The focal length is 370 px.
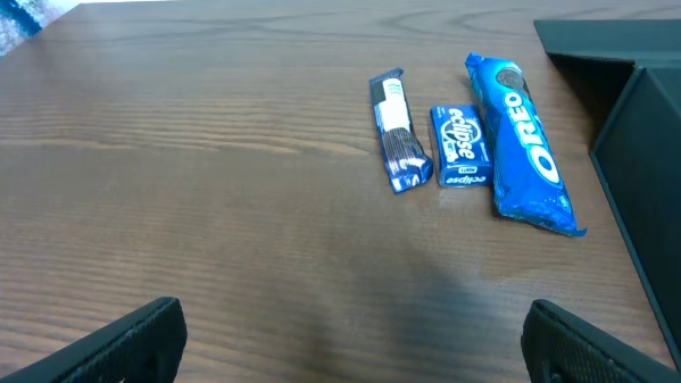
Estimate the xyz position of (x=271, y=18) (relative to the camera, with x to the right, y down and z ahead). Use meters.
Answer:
(-0.097, -0.242, 0.516)

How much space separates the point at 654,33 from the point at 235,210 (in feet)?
1.620

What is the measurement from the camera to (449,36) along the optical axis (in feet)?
1.442

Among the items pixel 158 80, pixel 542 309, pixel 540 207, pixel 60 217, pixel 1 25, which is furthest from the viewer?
pixel 1 25

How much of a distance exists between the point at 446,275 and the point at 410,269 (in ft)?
0.074

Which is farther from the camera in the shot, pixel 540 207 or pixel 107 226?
pixel 107 226

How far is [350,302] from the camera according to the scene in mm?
230

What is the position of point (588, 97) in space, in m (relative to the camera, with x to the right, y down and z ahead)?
(0.236, -0.090, 0.342)

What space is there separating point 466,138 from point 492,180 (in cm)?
3.8

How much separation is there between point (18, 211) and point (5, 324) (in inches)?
4.23

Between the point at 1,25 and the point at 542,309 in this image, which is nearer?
the point at 542,309

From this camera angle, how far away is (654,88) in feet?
0.738

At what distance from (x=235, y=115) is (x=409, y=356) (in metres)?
0.276

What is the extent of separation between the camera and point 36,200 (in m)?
0.317

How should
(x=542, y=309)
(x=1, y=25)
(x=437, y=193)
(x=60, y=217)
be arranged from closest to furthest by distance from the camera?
1. (x=542, y=309)
2. (x=437, y=193)
3. (x=60, y=217)
4. (x=1, y=25)

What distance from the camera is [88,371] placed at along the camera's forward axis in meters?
0.064

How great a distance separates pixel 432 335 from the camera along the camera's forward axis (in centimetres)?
21.2

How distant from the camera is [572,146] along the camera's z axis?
0.990 ft

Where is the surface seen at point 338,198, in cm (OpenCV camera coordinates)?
(-0.2, 0.5, 28.7)

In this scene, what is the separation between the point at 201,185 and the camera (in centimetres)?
30.9

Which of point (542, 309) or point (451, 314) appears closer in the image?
point (542, 309)

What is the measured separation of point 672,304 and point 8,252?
442 millimetres

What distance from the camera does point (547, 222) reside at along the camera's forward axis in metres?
0.236
